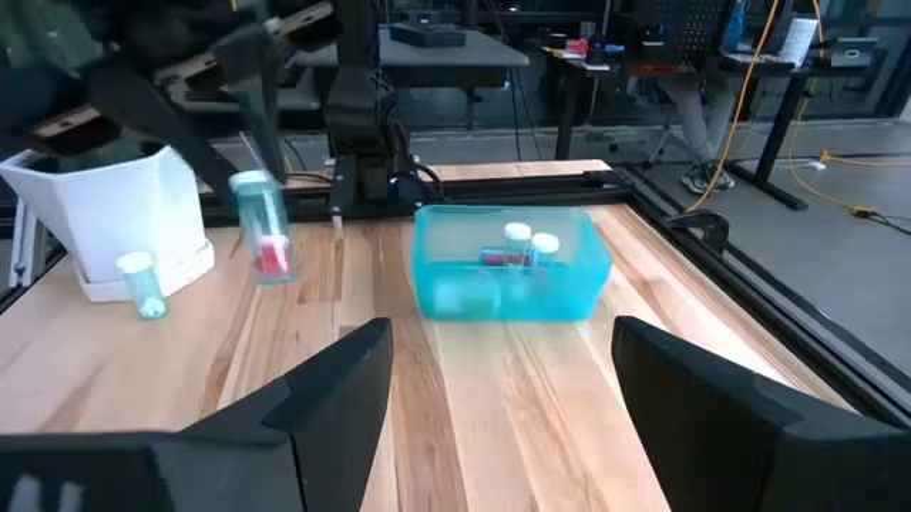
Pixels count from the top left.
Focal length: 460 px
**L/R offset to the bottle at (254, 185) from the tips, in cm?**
Maybe 12.2 centimetres to the left.

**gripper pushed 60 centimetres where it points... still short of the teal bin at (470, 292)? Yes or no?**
no

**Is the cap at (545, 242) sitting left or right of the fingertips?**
Right, judging by the image.

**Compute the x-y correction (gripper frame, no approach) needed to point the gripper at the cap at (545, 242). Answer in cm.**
The gripper should go 6.6 centimetres to the right and 8.7 centimetres down.

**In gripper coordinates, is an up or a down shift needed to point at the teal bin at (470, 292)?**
It's down in the gripper's frame.

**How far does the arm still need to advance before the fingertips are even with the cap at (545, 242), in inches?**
12.7 inches in the pointing direction.

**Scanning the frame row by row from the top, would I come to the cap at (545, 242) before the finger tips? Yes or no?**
Yes.

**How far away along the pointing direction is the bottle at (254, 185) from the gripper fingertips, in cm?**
Looks like 14.4 centimetres.

